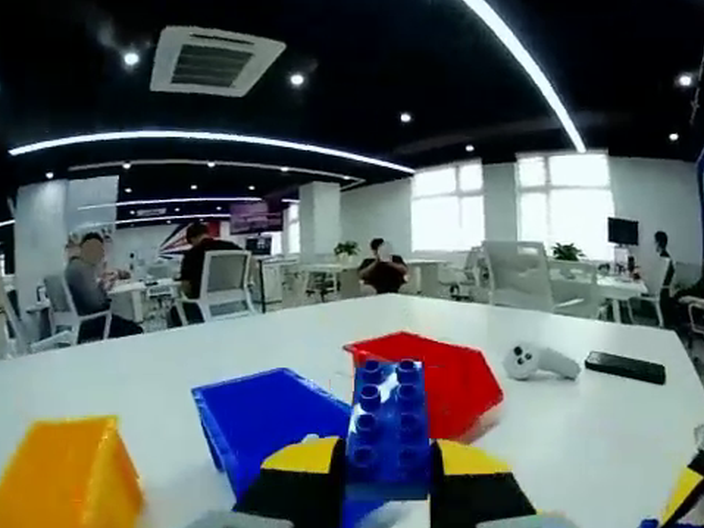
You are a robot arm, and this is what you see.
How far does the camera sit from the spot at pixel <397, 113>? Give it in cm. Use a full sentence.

The spot at pixel <397, 113> appears at a camera distance of 361.3 cm.

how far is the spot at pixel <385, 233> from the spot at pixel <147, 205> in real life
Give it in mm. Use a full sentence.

Measured in 3D, the distance from the spot at pixel <147, 205> to the spot at pixel <385, 233> is 4602 mm.

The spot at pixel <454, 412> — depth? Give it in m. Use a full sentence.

The distance between the lens and the spot at pixel <454, 412> is 0.277 m.

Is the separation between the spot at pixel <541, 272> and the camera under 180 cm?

Yes.

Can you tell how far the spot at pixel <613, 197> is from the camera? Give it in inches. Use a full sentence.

From the lens, the spot at pixel <613, 197> is about 121.9 in away.

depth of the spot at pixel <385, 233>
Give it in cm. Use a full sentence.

The spot at pixel <385, 233> sits 595.3 cm from the camera.

